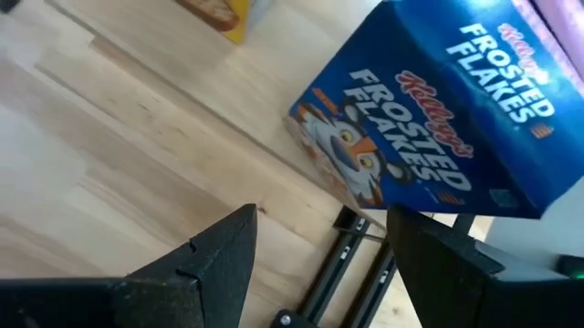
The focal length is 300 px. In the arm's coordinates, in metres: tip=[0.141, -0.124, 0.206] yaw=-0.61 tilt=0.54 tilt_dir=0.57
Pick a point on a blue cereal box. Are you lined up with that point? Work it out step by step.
Blue cereal box: pixel (434, 119)
Spot straight below the gripper: (262, 208)
Gap right in the picture ~ 0.023 m
Gap up in the picture ~ 0.028 m
Picture right, in the arm's axes = (cos(yaw), sin(yaw)) = (cos(-0.61), sin(-0.61)) = (0.820, -0.573)
Picture up, in the arm's axes = (-sin(yaw), cos(yaw)) = (0.573, 0.820)
Move = gap right * picture right + gap up * picture up = 0.023 * (0.820, -0.573) + 0.028 * (0.573, 0.820) = (0.035, 0.010) m
New position = tip + move = (0.141, -0.124) + (0.035, 0.010) = (0.176, -0.114) m
Distance to move = sqrt(0.035**2 + 0.010**2) = 0.036 m
Lined up (within 0.02 m)? 0.036 >= 0.02, so no
